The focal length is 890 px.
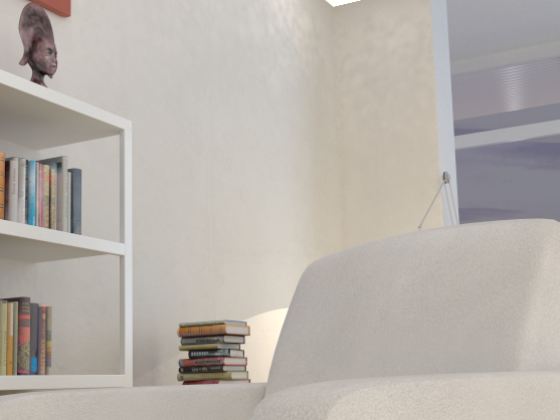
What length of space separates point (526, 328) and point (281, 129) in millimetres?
4056

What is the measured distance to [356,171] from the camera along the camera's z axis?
19.7 ft

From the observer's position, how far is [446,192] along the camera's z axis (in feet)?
18.5

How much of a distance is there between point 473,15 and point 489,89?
5.73 ft

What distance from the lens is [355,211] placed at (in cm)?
595

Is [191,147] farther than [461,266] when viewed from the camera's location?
Yes

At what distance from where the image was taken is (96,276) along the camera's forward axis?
12.3 feet

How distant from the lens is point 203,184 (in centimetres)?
455

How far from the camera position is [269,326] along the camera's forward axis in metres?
4.97

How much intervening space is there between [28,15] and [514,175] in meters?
10.5

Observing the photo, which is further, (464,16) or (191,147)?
(464,16)

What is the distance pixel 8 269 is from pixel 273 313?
1990 mm

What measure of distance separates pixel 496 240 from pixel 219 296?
3.13 m

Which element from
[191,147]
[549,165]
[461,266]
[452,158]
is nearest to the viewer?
[461,266]

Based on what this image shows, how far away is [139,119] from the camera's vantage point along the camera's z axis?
4.15 metres

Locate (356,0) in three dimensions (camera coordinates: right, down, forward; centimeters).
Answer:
(53, -144, 620)

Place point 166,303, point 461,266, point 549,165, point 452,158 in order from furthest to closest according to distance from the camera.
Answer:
1. point 549,165
2. point 452,158
3. point 166,303
4. point 461,266

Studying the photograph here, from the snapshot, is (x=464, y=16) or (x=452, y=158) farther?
(x=464, y=16)

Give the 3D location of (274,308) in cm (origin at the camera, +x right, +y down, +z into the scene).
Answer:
(-3, 56, 505)

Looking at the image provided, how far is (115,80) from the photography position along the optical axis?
4028 millimetres

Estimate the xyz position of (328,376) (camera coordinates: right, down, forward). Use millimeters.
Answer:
(91, 312, 1657)

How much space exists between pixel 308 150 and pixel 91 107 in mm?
2656

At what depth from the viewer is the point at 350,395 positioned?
0.90 m
